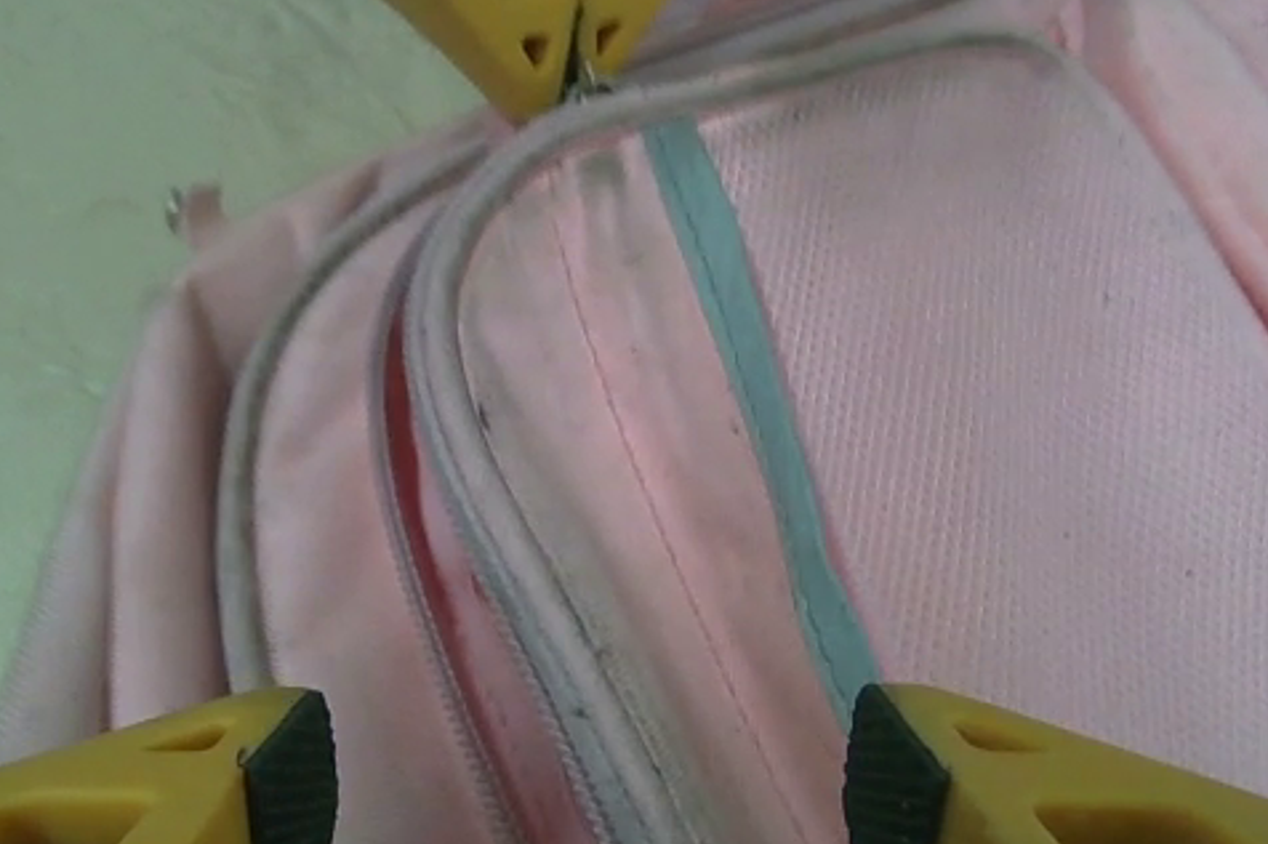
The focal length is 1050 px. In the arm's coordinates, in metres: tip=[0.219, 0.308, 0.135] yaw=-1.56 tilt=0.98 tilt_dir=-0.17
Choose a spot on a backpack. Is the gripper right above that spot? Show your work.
Backpack: at (939, 336)
Spot straight below the gripper: (527, 800)
Error right in the image ≈ 0.067 m
Error up in the image ≈ 0.072 m
Image right, in the arm's axes = (cos(yaw), sin(yaw)) = (cos(-1.56), sin(-1.56)) = (0.011, -1.000)
Image up, in the arm's axes = (-sin(yaw), cos(yaw)) = (1.000, 0.011)
Move = error right * image right + error up * image up = 0.067 * (0.011, -1.000) + 0.072 * (1.000, 0.011) = (0.073, -0.066) m
New position = tip + move = (0.219, 0.308) + (0.073, -0.066) = (0.292, 0.242) m
Distance to move = sqrt(0.073^2 + (-0.066)^2) = 0.098 m
Lined up (within 0.02 m)? 0.098 >= 0.02, so no
